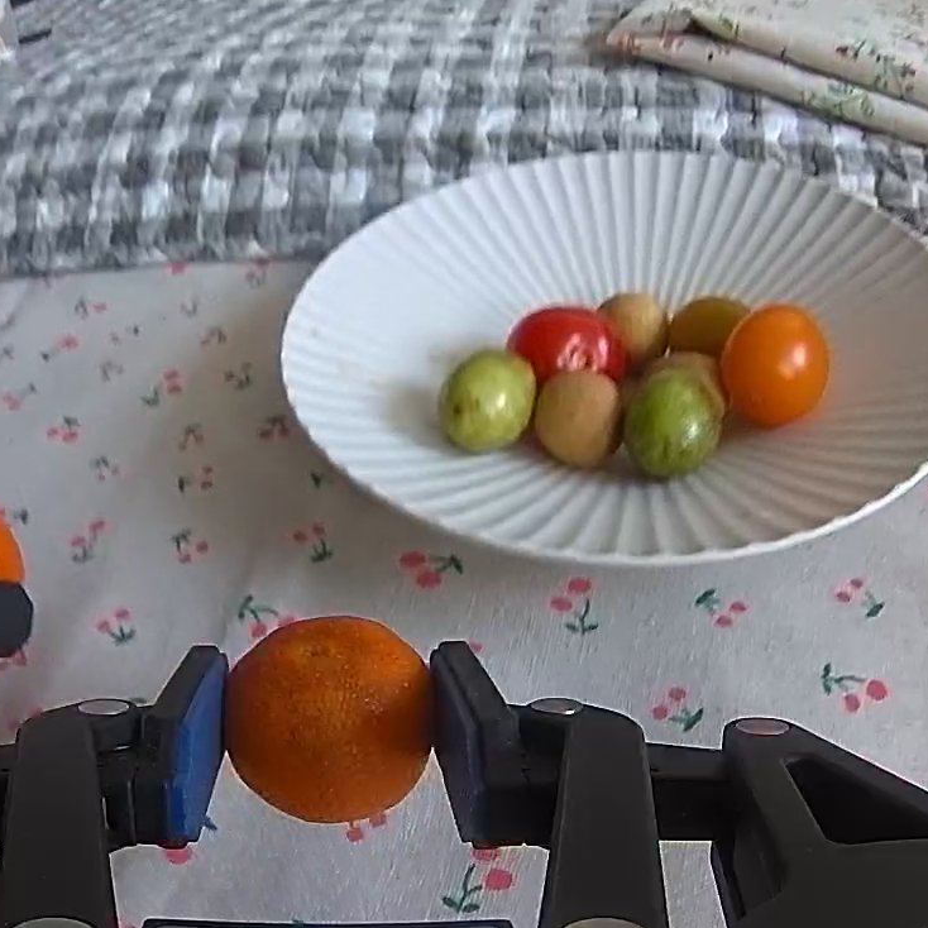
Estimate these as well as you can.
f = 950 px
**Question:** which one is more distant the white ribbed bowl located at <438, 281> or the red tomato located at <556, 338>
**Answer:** the white ribbed bowl

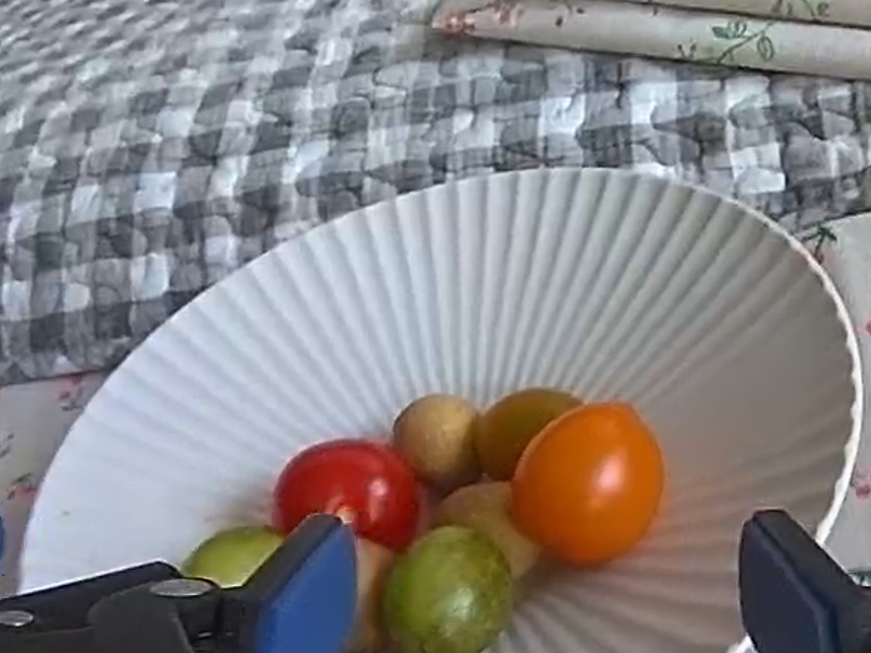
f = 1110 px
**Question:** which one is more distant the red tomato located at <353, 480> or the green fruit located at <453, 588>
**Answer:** the red tomato

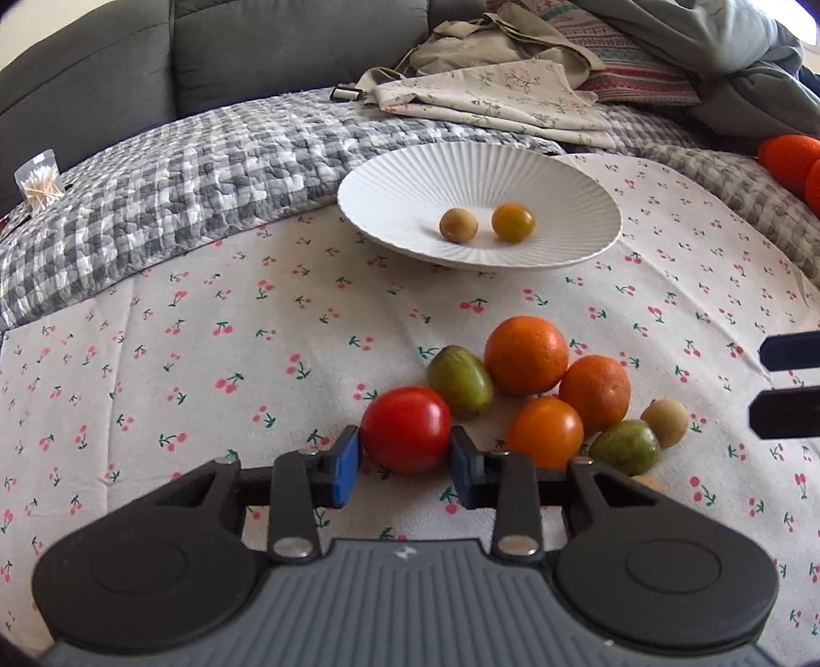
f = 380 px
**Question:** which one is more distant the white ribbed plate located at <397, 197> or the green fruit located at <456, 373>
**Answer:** the white ribbed plate

